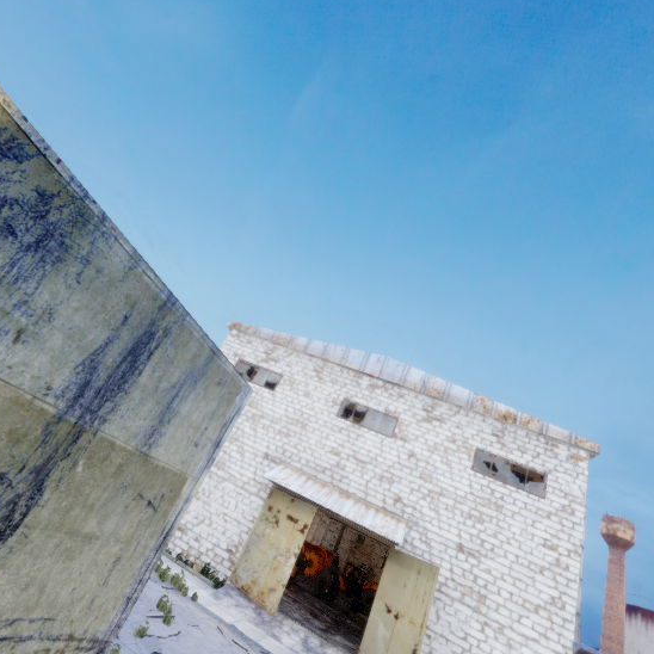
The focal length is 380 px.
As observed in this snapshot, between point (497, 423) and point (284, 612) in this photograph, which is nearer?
point (284, 612)

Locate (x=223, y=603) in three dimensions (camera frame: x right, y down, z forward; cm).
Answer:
(-377, 1000, 1416)

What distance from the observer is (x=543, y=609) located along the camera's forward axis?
14.5 metres

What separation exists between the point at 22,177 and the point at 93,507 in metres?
1.57

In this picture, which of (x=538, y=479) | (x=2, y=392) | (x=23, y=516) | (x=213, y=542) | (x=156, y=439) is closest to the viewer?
(x=2, y=392)

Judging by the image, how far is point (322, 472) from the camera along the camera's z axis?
1788cm

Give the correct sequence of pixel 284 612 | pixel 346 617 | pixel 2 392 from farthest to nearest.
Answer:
pixel 346 617 > pixel 284 612 > pixel 2 392

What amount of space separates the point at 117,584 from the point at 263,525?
16.3 meters

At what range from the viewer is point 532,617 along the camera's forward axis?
1444 cm

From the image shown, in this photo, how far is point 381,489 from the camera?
56.4 ft

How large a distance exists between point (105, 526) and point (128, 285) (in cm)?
129

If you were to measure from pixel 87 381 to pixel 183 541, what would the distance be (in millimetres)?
18645

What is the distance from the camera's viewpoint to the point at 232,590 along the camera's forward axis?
1542 centimetres

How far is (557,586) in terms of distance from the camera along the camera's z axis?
14.8 meters

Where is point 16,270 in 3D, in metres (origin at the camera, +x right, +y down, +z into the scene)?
(-1.13, -0.21, 1.34)

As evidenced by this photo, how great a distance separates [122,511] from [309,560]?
36.9 meters

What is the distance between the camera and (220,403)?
8.78ft

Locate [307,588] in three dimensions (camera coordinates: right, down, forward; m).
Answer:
(-1.37, 17.38, 26.15)

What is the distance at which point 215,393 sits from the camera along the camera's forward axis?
8.51 ft

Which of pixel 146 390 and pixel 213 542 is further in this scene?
pixel 213 542

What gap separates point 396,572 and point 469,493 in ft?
14.5

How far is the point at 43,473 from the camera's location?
1628mm

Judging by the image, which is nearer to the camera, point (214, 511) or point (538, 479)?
point (214, 511)
